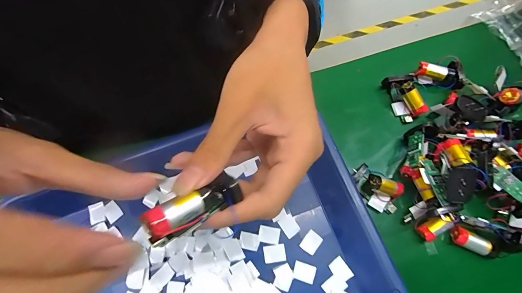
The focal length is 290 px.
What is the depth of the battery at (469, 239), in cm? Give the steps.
Edge pixels: (450, 230), (491, 251)
True size ~ 4.3 cm
Size in the image = sqrt((491 - 450)**2 + (251 - 230)**2) = 46 px
Distance from the camera = focal length * true size / size in the image = 290 * 4.3 / 46 = 27.1 cm
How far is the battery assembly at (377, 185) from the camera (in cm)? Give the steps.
Edge pixels: (352, 169), (400, 195)
True size ~ 5.3 cm
Size in the image = sqrt((400 - 352)**2 + (195 - 169)**2) = 55 px
Distance from the camera = focal length * true size / size in the image = 290 * 5.3 / 55 = 27.9 cm
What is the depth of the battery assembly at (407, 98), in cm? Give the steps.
Edge pixels: (389, 76), (411, 122)
True size ~ 5.5 cm
Size in the image = sqrt((411 - 389)**2 + (122 - 76)**2) = 51 px
Distance from the camera = focal length * true size / size in the image = 290 * 5.5 / 51 = 31.3 cm
